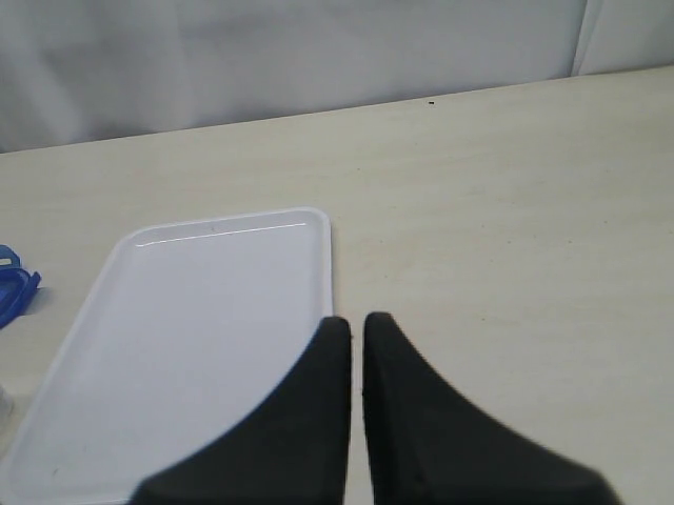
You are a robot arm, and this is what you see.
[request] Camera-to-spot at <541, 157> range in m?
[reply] 0.511 meters
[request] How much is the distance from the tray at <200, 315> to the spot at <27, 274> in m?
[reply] 0.168 meters
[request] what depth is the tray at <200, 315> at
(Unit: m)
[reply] 0.399 meters
